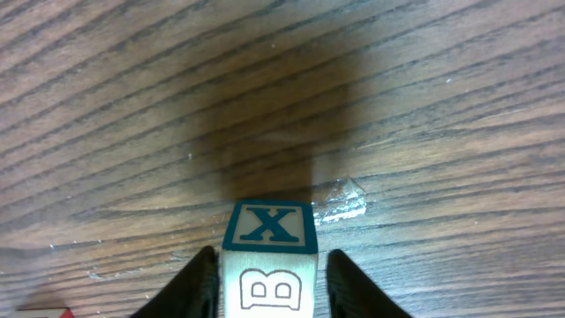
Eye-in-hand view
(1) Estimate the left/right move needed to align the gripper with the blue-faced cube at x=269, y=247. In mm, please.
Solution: Left 3 mm.
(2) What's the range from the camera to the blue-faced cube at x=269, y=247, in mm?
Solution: 83 mm.
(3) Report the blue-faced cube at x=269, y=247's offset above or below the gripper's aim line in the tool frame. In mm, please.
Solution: Up 13 mm.
